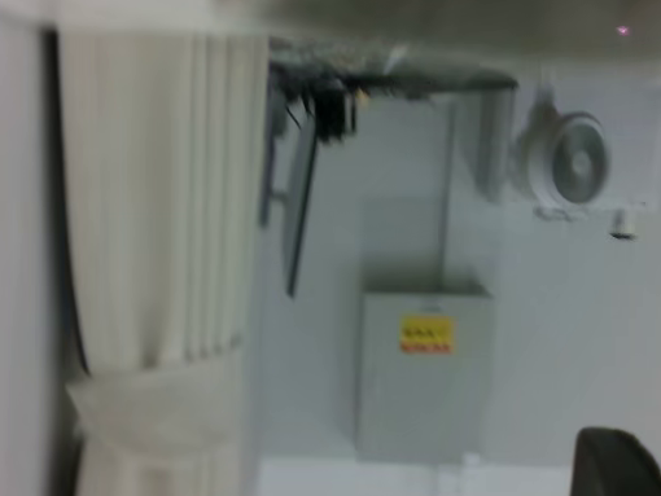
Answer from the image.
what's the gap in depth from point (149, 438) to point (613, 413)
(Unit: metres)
2.63 metres

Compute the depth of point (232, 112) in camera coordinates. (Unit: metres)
0.77 metres

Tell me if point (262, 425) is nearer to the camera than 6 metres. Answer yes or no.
yes

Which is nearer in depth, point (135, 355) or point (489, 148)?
point (135, 355)

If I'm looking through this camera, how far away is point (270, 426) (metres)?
3.46 metres

